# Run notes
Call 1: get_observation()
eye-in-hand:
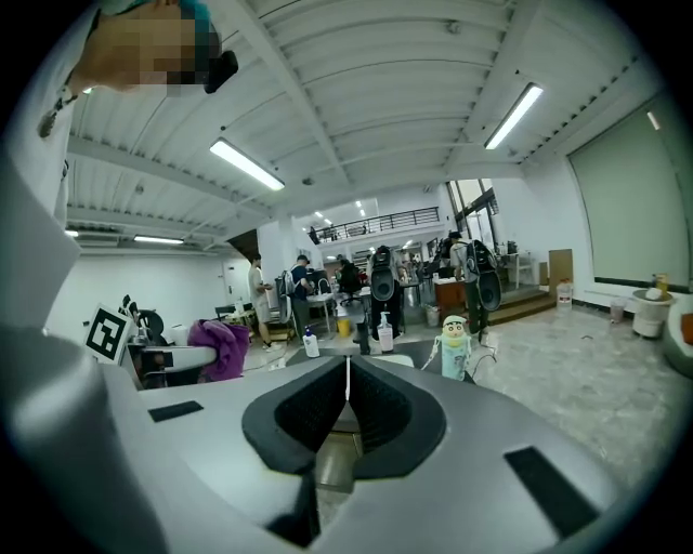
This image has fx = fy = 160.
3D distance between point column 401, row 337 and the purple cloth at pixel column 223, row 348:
2.68 m.
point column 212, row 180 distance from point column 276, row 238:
1.84 m.
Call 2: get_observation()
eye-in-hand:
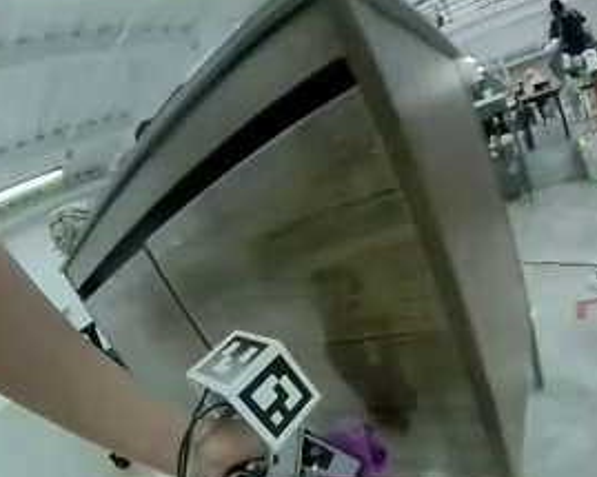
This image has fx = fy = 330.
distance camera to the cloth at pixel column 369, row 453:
0.30 m.
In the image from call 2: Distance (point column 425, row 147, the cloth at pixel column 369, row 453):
0.30 m.
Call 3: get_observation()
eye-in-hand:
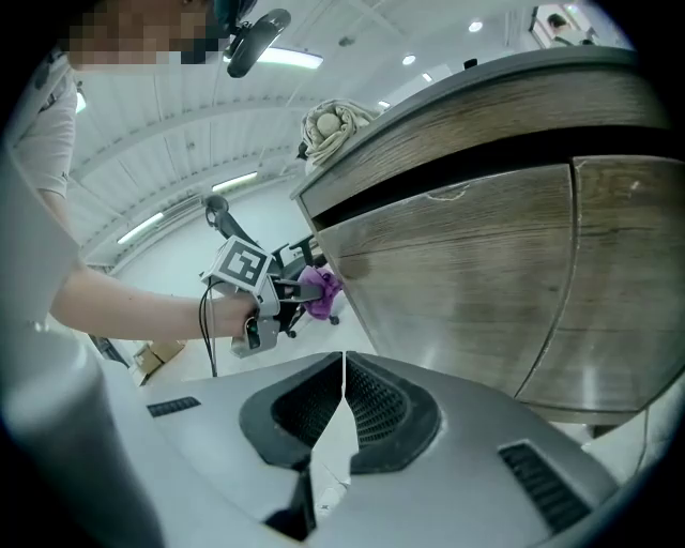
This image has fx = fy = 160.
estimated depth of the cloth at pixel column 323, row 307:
0.31 m.
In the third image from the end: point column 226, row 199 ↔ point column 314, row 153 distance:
1.67 m.
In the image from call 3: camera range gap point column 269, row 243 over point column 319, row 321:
3.55 m.
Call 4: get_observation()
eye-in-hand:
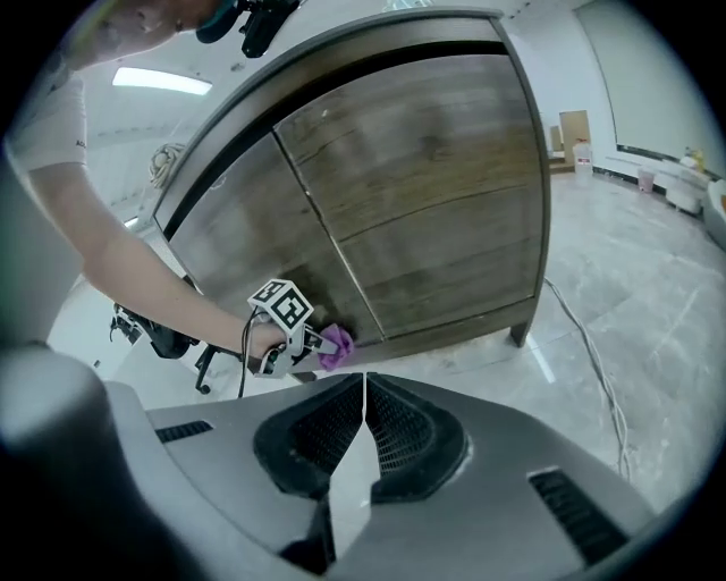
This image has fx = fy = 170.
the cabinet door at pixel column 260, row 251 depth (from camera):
0.28 m.
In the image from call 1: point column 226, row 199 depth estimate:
2.27 m.
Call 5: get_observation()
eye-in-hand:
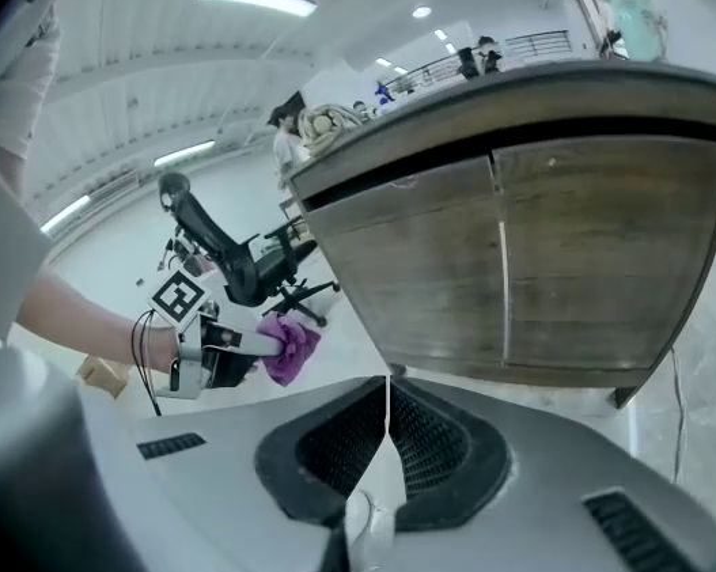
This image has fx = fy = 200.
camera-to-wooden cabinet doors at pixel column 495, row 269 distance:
0.29 m.
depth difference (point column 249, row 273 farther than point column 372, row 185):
0.70 m.
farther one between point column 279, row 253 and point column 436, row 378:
Point column 279, row 253.
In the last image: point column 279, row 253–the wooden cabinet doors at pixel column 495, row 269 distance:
1.25 m.
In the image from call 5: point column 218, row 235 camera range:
0.92 m.
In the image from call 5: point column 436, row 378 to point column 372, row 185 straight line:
0.65 m.
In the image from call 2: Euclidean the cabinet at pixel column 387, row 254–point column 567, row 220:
1.78 m.
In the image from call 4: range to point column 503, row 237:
0.24 m.
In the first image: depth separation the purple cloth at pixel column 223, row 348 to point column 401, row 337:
2.31 m.
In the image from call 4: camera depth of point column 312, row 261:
0.29 m.
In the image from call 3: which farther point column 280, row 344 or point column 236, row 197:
Point column 236, row 197.
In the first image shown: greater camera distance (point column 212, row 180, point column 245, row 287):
Point column 245, row 287.
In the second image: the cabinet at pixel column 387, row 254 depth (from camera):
0.27 m.
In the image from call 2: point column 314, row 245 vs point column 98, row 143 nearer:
Point column 314, row 245.
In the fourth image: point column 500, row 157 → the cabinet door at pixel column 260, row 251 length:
0.42 m.
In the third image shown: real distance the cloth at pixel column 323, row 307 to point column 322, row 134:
0.28 m.
